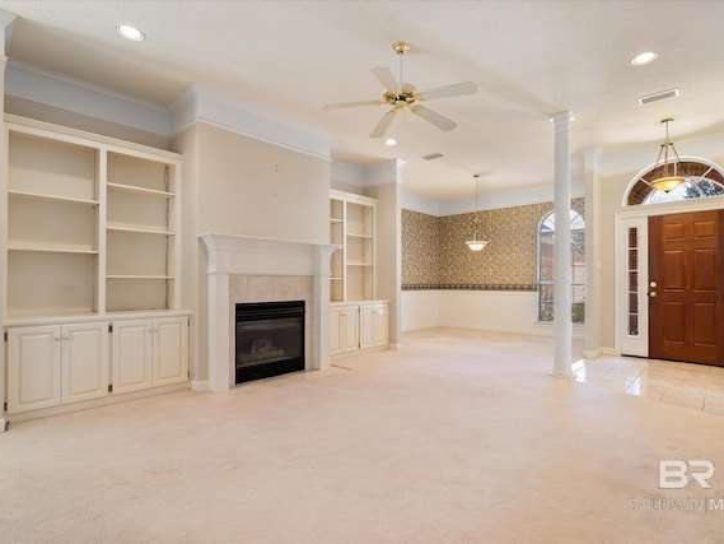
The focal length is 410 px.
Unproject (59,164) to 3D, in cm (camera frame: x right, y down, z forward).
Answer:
(-293, -104, 411)

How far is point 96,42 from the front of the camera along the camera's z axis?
3.54m

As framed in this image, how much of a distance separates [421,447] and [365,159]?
500 cm

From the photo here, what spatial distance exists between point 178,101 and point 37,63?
1193 mm

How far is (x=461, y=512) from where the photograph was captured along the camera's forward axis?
2052mm

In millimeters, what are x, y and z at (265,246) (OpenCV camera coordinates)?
(-1131, -300, 4897)

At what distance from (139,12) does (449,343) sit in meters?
6.37

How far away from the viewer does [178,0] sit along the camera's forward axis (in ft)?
9.73

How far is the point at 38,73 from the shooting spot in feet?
13.2

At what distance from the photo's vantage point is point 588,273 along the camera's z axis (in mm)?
6099

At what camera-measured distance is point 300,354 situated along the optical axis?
17.7 feet

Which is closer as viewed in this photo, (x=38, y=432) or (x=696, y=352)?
(x=38, y=432)

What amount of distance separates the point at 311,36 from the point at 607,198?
5165mm

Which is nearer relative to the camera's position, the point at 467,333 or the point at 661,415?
the point at 661,415

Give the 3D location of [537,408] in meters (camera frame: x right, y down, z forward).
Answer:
(1.61, 1.24, 3.69)

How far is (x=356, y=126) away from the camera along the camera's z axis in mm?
5269

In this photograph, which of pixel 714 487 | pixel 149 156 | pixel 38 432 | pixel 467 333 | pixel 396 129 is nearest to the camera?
pixel 714 487

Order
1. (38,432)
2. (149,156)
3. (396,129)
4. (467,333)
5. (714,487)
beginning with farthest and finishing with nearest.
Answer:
(467,333) → (396,129) → (149,156) → (38,432) → (714,487)

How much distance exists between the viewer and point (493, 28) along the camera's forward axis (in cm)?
314

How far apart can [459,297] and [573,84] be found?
21.0 ft

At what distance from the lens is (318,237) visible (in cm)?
562

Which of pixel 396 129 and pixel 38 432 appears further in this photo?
pixel 396 129

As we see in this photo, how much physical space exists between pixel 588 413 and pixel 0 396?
4773 millimetres
